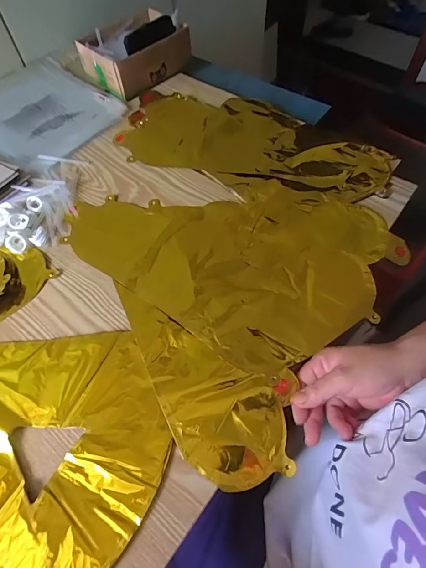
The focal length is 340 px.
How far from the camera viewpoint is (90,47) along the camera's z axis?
2.096 ft

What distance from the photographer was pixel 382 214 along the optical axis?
1.659 feet

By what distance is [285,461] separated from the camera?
334 mm

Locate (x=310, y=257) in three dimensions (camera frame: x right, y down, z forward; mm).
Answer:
(132, -35, 461)

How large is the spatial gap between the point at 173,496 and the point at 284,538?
0.585 ft

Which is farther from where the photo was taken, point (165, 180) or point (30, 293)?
point (165, 180)

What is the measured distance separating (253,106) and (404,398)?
556 millimetres

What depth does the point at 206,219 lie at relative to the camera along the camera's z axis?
49.8 cm

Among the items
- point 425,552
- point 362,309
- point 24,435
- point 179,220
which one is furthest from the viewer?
point 179,220

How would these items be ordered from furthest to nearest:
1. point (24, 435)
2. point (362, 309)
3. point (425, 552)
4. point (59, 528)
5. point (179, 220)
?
point (179, 220)
point (362, 309)
point (24, 435)
point (59, 528)
point (425, 552)

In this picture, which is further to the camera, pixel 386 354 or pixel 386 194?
pixel 386 194

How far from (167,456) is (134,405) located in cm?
6.1

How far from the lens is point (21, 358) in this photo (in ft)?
1.302

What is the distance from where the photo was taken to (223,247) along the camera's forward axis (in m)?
0.473

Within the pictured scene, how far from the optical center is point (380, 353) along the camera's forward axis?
1.092 ft

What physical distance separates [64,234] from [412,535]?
496 mm

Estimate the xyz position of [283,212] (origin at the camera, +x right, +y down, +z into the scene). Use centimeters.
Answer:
(10.3, -10.4, 49.9)

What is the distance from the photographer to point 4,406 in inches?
14.44

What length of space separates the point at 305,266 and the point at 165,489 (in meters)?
0.305

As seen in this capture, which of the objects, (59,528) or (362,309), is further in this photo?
(362,309)

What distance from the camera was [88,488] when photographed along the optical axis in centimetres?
32.3

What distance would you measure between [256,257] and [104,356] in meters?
0.229

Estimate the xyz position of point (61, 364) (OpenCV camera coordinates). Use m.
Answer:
(-0.172, 0.092, 0.387)
